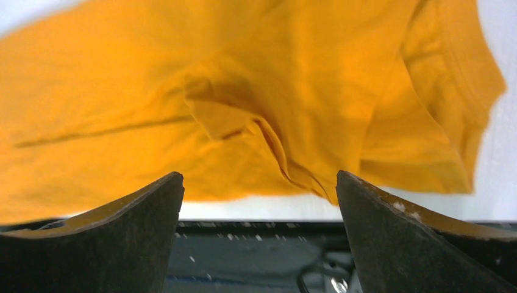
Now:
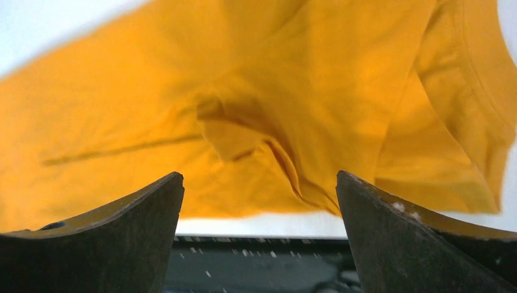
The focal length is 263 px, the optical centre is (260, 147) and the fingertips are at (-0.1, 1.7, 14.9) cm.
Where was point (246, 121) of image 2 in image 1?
[235, 102]
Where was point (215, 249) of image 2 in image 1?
[200, 233]
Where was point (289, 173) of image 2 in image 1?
[278, 155]
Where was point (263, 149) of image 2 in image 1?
[251, 130]
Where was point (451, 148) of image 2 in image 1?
[432, 129]
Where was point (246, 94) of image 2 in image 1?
[236, 74]
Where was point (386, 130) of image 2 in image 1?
[371, 114]
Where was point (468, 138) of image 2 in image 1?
[446, 122]
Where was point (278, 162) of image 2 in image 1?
[267, 143]
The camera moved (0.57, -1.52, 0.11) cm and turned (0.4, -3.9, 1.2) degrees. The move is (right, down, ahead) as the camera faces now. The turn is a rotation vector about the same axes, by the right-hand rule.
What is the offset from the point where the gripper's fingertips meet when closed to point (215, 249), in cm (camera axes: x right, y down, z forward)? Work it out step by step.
Match in image 1: (200, 233)
Lens distortion: small
With the camera's turn undone = (200, 233) rotated by (-0.4, 3.9, -1.2) degrees = (220, 235)
Disparity in y = 235 − 249 = -14 px
Pixels from centre = 235 − 147 = 88 px
Depth = (focal length × move down − pixels from centre × move ahead) / disparity = (263 × (-1.52) − 88 × 0.11) / (-14) = (-399.76 − 9.68) / (-14) = -409.44 / (-14) = 29.2 cm
Right of the camera = (x − centre x) × depth / focal length = (215 − 260) × 29.2 / 263 = -5.0 cm
Down from the camera = (y − centre y) × depth / focal length = (249 − 147) × 29.2 / 263 = 11.3 cm
Offset = (right, down, depth) − fingertips = (-5.0, 11.3, 29.2) − (-0.1, 1.7, 14.9) = (-4.9, 9.6, 14.3) cm
Between the fingers? no
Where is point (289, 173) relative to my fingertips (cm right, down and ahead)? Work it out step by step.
Match in image 1: (278, 155)
Lens distortion: small
With the camera's turn undone = (278, 155) rotated by (-0.4, 3.9, -1.2) degrees = (296, 156)
Disparity in y = 156 − 173 = -17 px
Pixels from centre = 156 − 147 = 9 px
Depth = (focal length × move down − pixels from centre × move ahead) / disparity = (263 × (-1.52) − 9 × 0.11) / (-17) = (-399.76 − 0.99) / (-17) = -400.75 / (-17) = 23.6 cm
Right of the camera = (x − centre x) × depth / focal length = (289 − 260) × 23.6 / 263 = 2.6 cm
Down from the camera = (y − centre y) × depth / focal length = (173 − 147) × 23.6 / 263 = 2.3 cm
Offset = (right, down, depth) − fingertips = (2.6, 2.3, 23.6) − (-0.1, 1.7, 14.9) = (2.7, 0.6, 8.7) cm
Between the fingers? no
